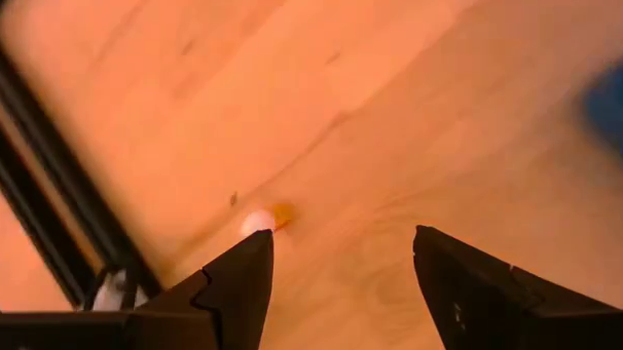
- Is pixel (233,122) more remote from the camera than pixel (463,227)?
A. No
B. Yes
- B. Yes
- Looking at this photo, what's the depth of pixel (225,26)?
A. 11.4 cm
B. 24.8 cm
- B. 24.8 cm
- For this image, is the small bottle at (261,220) less than 40 cm away from the camera?
A. Yes
B. No
- A. Yes
